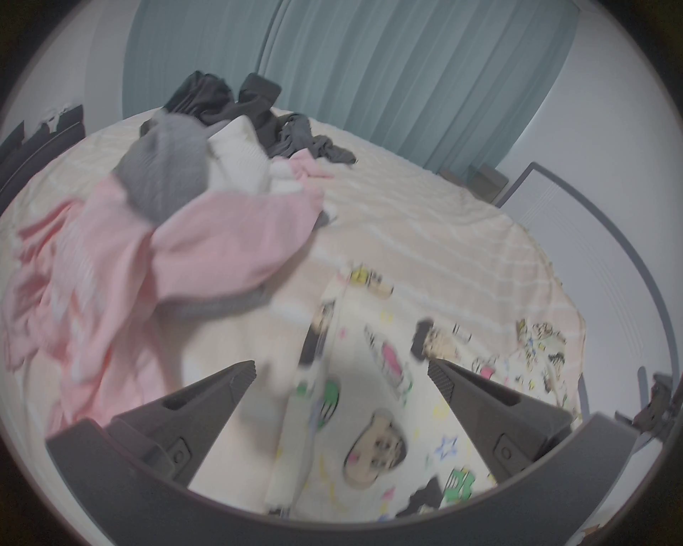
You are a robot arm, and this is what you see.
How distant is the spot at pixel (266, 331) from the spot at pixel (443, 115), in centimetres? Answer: 144.5 centimetres
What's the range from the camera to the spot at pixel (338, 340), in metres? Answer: 0.141 metres
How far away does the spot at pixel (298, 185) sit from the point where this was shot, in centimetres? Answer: 20.3 centimetres
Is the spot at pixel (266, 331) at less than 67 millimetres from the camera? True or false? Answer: false
